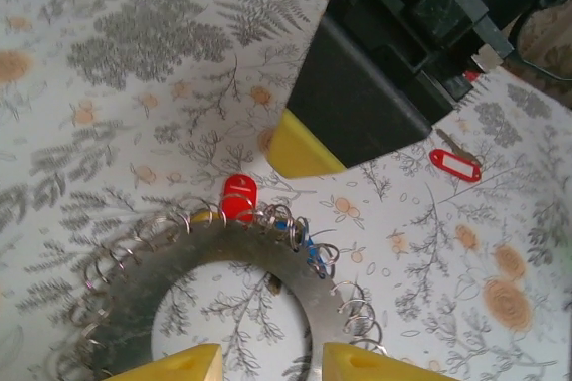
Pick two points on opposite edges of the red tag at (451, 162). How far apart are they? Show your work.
True size ≈ 5.0 cm
Edge pixels: (430, 152), (480, 177)
Apparent size = √((480 − 430)² + (177 − 152)²) = 56 px
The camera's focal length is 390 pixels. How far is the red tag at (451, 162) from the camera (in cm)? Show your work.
Depth = focal length × true size / apparent size = 390 × 5.0 / 56 = 34.8 cm
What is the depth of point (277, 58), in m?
0.366
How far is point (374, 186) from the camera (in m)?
0.309
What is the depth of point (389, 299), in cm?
25.6
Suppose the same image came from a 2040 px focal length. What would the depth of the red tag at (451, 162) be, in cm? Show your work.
Depth = focal length × true size / apparent size = 2040 × 5.0 / 56 = 182.1 cm
